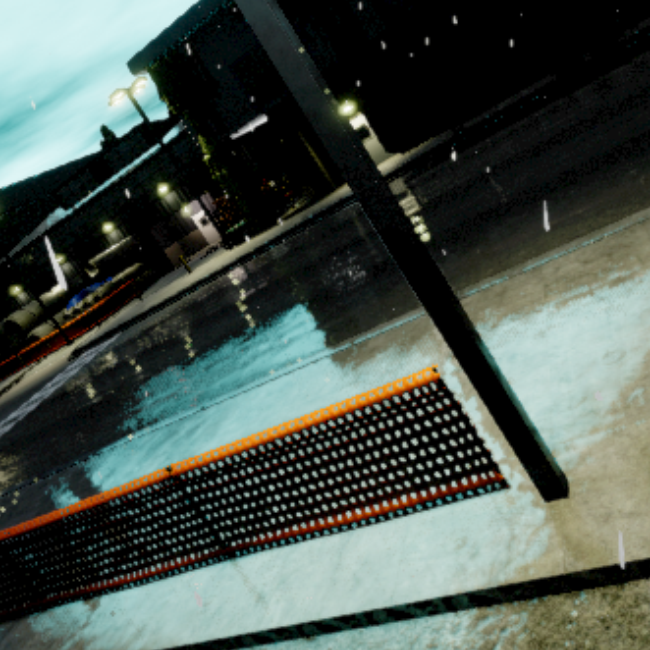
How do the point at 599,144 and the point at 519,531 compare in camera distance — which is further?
the point at 599,144

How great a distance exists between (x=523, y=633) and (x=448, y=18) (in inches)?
1036

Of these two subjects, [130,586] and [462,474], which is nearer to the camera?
[462,474]

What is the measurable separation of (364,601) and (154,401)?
36.0ft

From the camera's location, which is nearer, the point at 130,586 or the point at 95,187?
the point at 130,586

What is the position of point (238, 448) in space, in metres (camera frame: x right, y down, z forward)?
(-0.80, 1.08, 5.79)

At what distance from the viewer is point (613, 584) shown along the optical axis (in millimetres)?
4130

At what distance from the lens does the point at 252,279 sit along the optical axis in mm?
22404

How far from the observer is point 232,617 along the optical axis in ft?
18.7

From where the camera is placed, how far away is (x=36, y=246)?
161ft

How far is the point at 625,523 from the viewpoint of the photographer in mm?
4261

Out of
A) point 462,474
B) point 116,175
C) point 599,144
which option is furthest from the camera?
point 116,175

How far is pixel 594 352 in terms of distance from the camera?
605 cm

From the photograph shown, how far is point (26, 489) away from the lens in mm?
13451

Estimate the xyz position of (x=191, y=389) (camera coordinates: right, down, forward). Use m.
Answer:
(-3.02, 1.36, 14.04)

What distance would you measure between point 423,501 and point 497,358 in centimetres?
216

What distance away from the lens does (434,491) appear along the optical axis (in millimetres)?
5606

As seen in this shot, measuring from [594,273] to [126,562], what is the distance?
612 cm

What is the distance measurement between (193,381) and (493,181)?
8.47 m

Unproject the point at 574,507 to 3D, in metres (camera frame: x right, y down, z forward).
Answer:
(1.68, 1.21, 4.60)

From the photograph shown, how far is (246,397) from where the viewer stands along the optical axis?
1054 centimetres

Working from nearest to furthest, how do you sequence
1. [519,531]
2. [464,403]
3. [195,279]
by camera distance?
[519,531] → [464,403] → [195,279]

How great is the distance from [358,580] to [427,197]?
45.7ft
